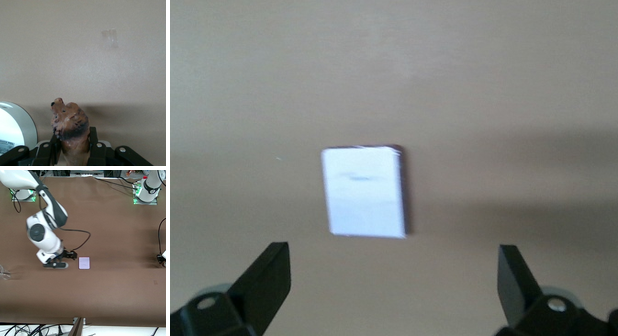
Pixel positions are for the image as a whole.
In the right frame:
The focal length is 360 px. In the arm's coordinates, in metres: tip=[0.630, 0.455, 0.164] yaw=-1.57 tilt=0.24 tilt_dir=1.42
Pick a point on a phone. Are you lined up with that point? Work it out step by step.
Phone: at (364, 192)
Spot straight below the gripper: (451, 175)
Error right in the image: about -0.077 m
Error up in the image: about -0.015 m
Image right, in the arm's axes = (cos(yaw), sin(yaw)) = (cos(-1.57), sin(-1.57)) = (0.001, -1.000)
Image up, in the arm's axes = (-sin(yaw), cos(yaw)) = (1.000, 0.001)
Move = error right * image right + error up * image up = -0.077 * (0.001, -1.000) + (-0.015) * (1.000, 0.001) = (-0.015, 0.077) m
Target = tip + move = (0.630, 0.455) + (-0.015, 0.077) = (0.615, 0.532) m
Length of the move = sqrt((-0.015)^2 + 0.077^2) = 0.078 m
Lined up (within 0.02 m)? 0.078 >= 0.02, so no
